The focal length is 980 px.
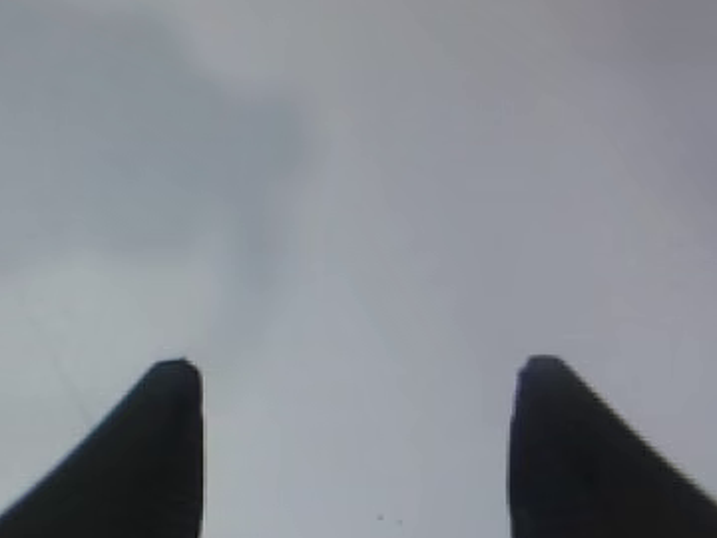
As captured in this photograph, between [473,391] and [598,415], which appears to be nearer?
[598,415]

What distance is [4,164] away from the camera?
24.7 cm

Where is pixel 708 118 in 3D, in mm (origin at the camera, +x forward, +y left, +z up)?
(247, -88, 38)

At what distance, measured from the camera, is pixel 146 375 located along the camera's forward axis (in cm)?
25.4

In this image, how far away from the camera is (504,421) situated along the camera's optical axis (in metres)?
0.26

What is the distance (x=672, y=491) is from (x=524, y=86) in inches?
6.63

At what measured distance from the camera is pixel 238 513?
0.872ft

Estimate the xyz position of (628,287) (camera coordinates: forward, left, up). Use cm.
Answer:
(25.5, -6.9, -0.5)

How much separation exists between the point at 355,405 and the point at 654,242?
88 mm

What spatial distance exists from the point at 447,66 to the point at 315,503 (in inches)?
4.68

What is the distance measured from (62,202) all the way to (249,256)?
0.163 ft

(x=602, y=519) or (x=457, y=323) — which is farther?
(x=457, y=323)

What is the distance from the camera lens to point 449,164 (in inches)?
9.79

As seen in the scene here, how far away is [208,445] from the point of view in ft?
0.86

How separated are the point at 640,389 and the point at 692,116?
71mm

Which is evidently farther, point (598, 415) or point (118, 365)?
point (118, 365)

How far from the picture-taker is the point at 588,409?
106mm

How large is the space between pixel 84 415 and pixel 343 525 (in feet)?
0.24

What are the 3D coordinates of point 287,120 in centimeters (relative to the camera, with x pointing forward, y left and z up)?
(24.6, 1.8, 3.8)

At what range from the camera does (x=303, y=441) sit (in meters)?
0.26

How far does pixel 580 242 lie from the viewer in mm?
253
